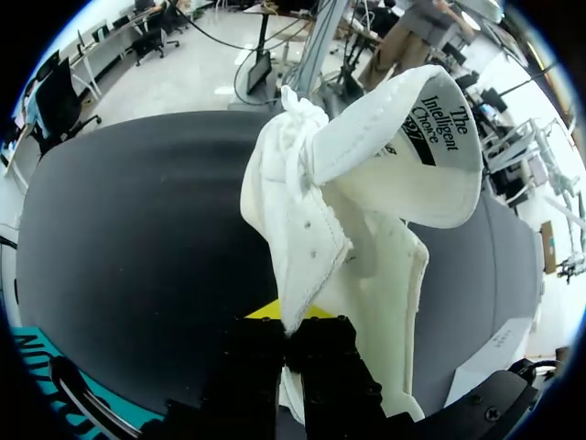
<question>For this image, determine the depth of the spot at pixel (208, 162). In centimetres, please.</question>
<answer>19.5 centimeters.</answer>
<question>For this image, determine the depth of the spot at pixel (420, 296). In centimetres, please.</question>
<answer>19.8 centimeters.</answer>
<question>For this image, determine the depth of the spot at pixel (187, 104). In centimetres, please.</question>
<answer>114.2 centimeters.</answer>
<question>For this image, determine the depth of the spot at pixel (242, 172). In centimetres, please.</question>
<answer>19.9 centimeters.</answer>
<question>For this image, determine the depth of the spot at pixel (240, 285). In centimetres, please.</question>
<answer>16.6 centimeters.</answer>
